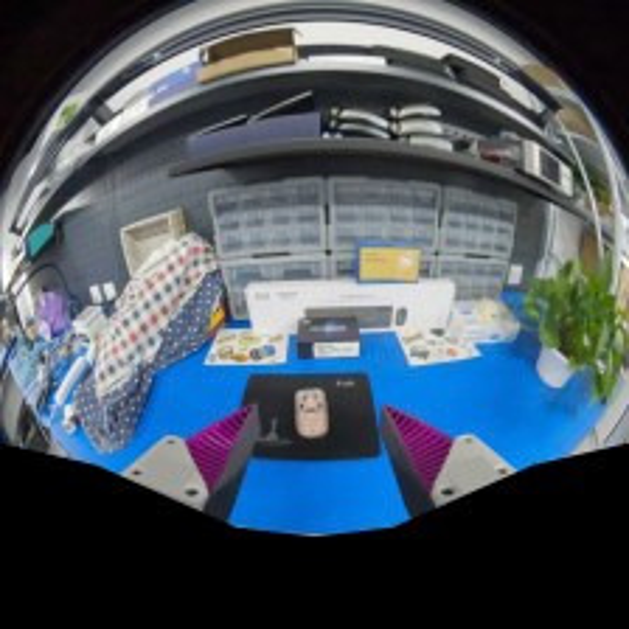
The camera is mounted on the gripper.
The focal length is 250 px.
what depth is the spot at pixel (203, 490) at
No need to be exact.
6 centimeters

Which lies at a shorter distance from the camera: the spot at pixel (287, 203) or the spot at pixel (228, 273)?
The spot at pixel (287, 203)

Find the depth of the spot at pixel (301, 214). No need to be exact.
56 centimeters

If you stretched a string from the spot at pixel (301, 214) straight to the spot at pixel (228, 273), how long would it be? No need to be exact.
26 centimeters

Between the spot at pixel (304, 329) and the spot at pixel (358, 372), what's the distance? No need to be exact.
16 centimeters

